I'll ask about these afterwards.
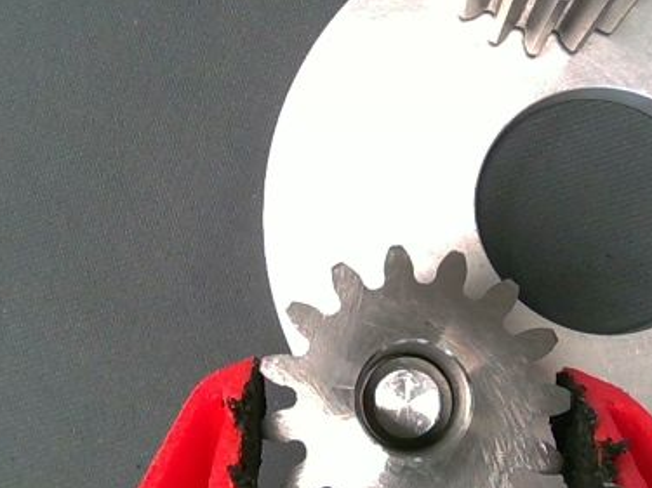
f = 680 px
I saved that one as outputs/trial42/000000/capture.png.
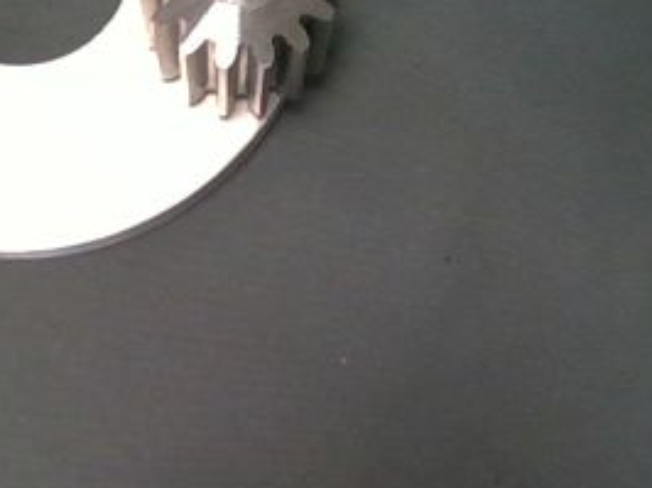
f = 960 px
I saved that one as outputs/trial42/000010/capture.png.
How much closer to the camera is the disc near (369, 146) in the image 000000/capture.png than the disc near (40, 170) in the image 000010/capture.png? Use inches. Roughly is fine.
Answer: 3 in
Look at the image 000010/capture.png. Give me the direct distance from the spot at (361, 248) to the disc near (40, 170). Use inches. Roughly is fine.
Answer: 3 in
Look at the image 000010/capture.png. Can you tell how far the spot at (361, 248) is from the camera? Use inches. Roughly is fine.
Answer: 9 in
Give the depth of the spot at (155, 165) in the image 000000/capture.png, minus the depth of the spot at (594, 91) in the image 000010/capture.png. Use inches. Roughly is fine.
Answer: -4 in
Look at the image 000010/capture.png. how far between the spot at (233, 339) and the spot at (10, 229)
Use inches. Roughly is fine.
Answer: 2 in
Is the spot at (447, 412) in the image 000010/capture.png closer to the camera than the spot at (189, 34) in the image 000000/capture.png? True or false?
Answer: false
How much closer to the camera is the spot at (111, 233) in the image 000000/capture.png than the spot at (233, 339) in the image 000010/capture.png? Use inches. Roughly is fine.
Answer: 3 in
